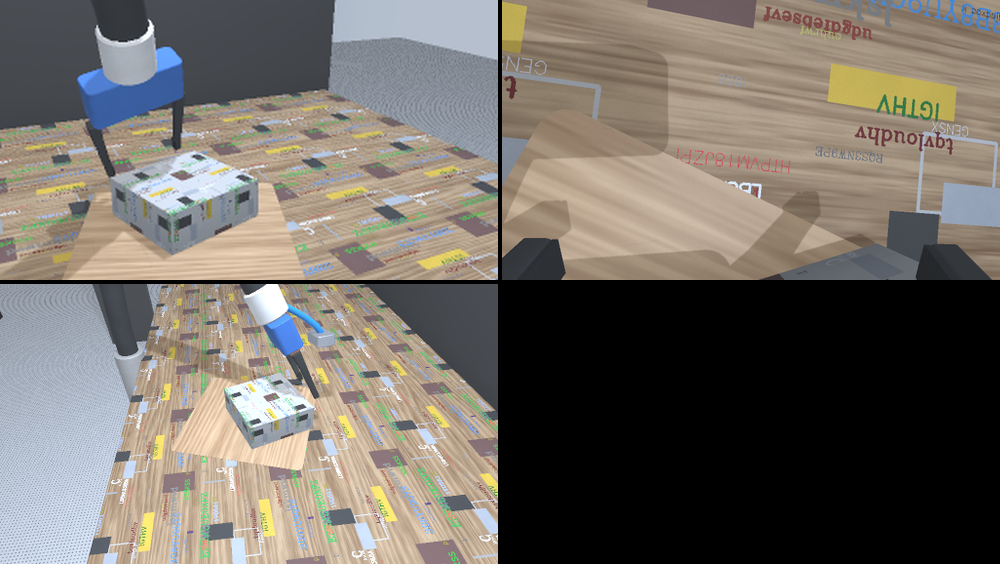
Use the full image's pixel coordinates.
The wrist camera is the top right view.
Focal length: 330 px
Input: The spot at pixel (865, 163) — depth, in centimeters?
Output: About 16.7 centimeters.
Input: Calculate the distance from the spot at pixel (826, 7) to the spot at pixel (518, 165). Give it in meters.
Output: Straight line: 0.152 meters.
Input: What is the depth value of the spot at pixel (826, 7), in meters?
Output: It's roughly 0.164 meters from the lens.
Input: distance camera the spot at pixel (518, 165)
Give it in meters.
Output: Estimated at 0.130 meters.
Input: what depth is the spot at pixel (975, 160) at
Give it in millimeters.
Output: Looks like 183 millimeters.
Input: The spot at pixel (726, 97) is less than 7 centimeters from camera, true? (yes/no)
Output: No.
